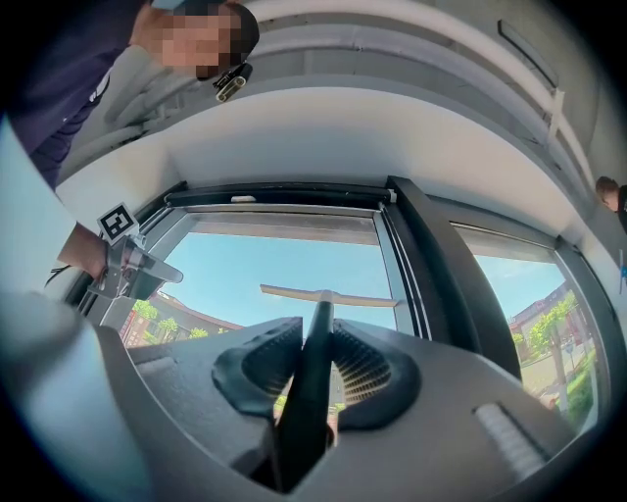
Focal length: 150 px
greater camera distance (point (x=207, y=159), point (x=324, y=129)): point (x=207, y=159)
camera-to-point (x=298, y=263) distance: 14.2 inches
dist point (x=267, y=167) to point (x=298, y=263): 13.2 inches
